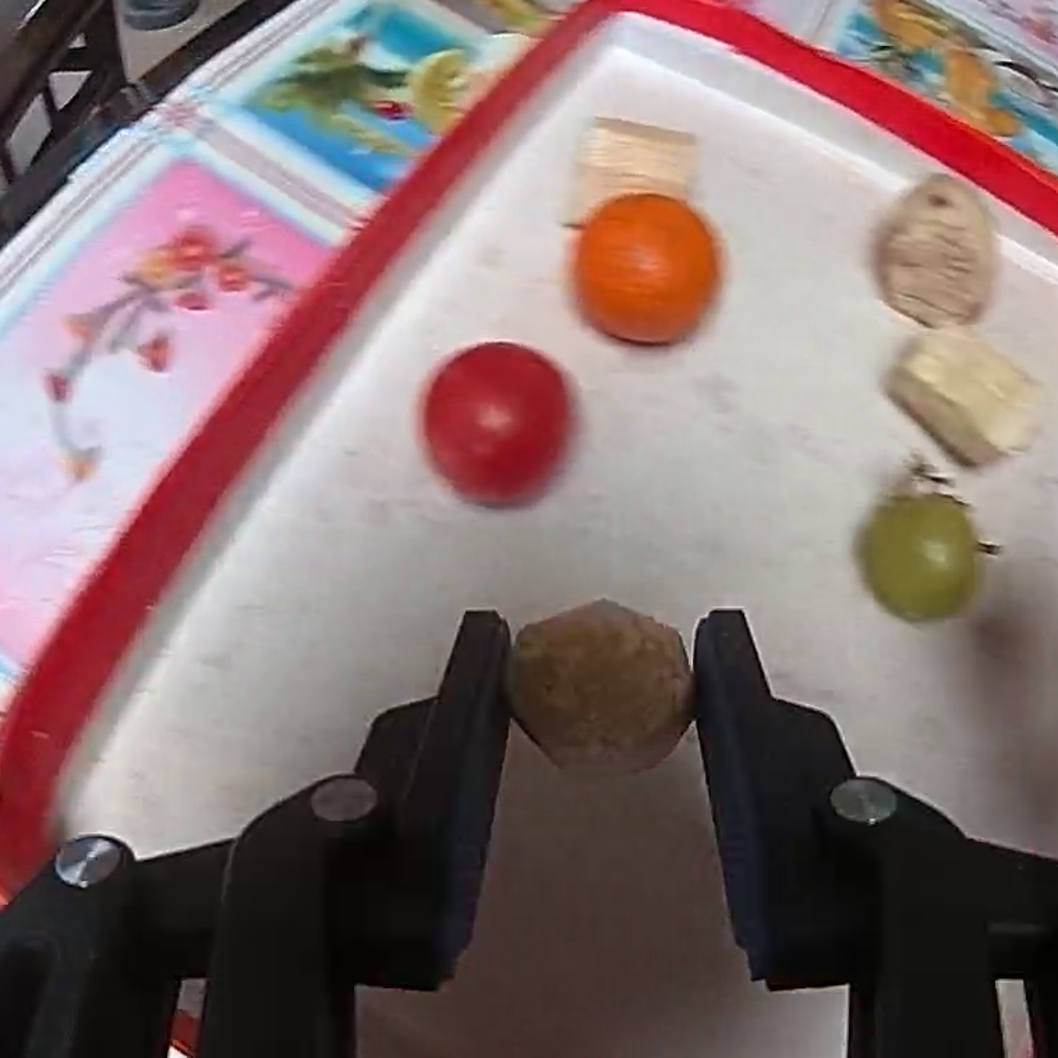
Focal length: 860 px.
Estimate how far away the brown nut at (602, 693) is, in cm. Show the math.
Actual size: about 2.3 cm
Edge pixels: (580, 604), (622, 771)
Size in pixels = sqrt((622 - 580)^2 + (771 - 604)^2) = 172 px
Depth = focal length * actual size / size in pixels = 860 * 2.3 / 172 = 11.5 cm
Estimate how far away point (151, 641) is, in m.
0.140
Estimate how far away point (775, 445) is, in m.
0.198
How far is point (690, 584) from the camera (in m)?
0.175
